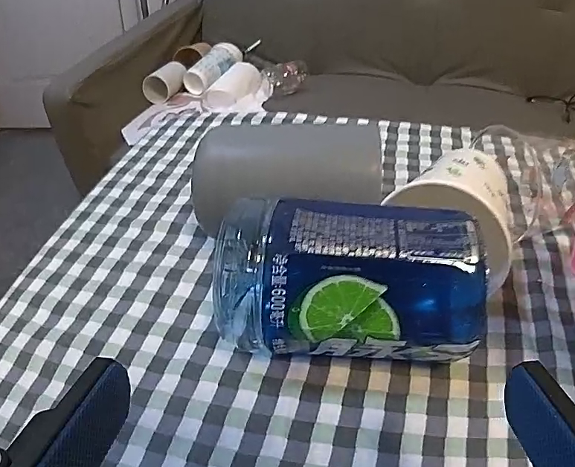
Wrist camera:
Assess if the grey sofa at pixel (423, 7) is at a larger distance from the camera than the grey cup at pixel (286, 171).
yes

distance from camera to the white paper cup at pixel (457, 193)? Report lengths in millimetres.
around 200 mm

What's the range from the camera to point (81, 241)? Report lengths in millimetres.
around 291 mm

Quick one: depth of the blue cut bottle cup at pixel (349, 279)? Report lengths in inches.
around 6.9 in

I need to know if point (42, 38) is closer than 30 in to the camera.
no

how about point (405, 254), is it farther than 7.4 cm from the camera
yes

